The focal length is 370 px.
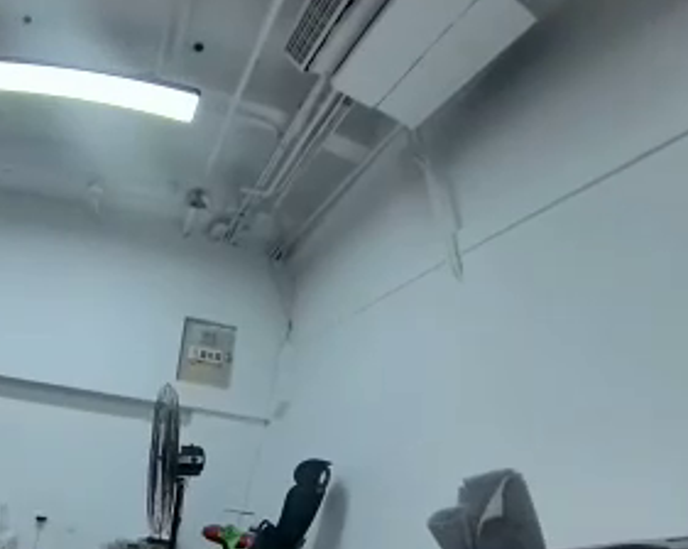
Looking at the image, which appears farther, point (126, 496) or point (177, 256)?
point (177, 256)

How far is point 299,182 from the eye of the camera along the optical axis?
3.06m

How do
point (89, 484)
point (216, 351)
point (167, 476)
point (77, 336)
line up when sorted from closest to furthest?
point (167, 476) < point (89, 484) < point (77, 336) < point (216, 351)

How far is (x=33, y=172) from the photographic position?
224.7cm

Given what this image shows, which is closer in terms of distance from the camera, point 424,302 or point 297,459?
point 424,302

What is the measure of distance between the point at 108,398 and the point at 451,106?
3000 mm

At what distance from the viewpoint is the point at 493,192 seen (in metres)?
1.92

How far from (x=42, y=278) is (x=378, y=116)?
8.981 feet

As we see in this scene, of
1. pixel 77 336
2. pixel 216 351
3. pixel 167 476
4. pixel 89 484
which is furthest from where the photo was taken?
pixel 216 351

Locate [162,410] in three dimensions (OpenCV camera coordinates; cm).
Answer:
(-84.2, 62.5, 154.9)

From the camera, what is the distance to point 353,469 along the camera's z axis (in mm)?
1985

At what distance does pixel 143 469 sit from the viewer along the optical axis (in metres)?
2.22

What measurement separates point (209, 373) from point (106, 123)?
2066 mm

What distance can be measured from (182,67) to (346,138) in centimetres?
112.5

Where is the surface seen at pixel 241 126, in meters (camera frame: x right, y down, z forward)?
(-0.643, -1.063, 2.649)

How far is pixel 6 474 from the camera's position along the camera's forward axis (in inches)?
63.79

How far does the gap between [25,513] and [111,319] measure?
1702mm

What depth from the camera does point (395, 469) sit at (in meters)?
1.75

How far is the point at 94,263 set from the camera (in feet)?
8.54

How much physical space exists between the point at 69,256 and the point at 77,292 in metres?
0.33

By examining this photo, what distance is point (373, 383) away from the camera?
2.15 meters

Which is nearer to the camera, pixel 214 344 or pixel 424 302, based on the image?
pixel 424 302

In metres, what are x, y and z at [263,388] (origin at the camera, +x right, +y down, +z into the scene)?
(-0.632, 0.923, 2.964)
